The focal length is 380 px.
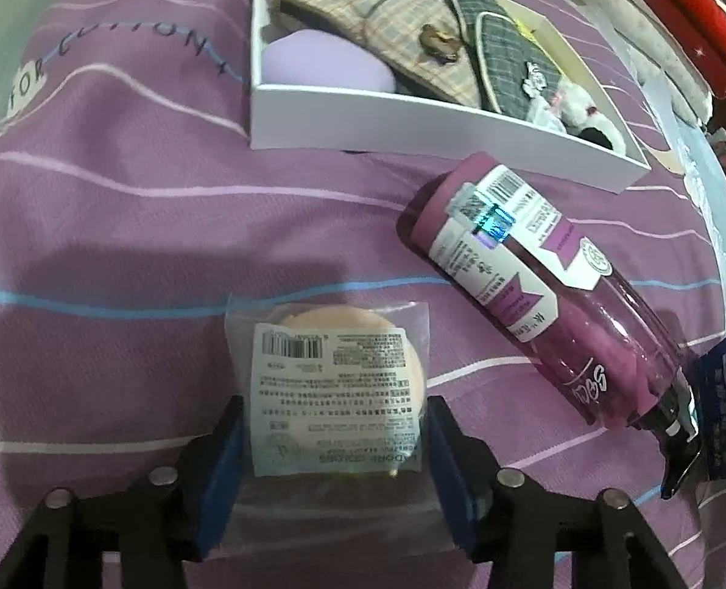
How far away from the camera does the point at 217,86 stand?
0.145 meters

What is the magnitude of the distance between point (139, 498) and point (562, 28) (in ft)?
1.623

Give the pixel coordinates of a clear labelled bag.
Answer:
[334, 391]

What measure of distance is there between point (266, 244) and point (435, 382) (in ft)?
0.258

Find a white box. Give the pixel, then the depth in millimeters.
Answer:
(401, 111), 145 millimeters

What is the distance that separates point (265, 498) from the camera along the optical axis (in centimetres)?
9.7

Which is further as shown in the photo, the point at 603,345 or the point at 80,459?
the point at 603,345

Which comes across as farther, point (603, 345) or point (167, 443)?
point (603, 345)

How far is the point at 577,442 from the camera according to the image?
0.137m

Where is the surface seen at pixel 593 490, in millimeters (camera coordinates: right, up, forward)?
(104, -84, 125)

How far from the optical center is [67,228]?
90 millimetres

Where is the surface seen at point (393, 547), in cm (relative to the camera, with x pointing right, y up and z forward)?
(1.1, -7.9, 9.7)

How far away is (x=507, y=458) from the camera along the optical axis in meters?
0.123

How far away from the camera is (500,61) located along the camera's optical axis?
166 millimetres

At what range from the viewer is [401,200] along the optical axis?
6.50 inches

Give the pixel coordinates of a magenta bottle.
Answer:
(535, 288)

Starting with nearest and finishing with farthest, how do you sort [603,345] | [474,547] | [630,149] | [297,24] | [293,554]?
[474,547]
[293,554]
[603,345]
[297,24]
[630,149]

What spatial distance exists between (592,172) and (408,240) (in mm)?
152

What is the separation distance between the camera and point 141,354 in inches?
3.93
